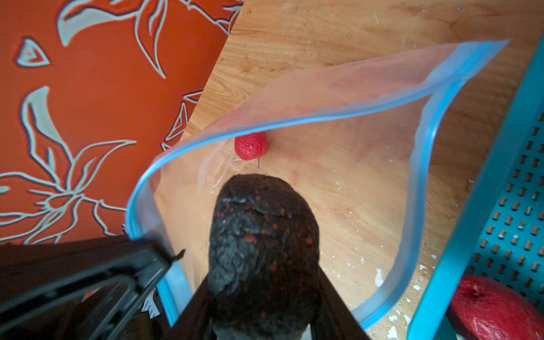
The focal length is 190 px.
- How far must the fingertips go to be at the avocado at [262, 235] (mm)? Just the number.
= 41
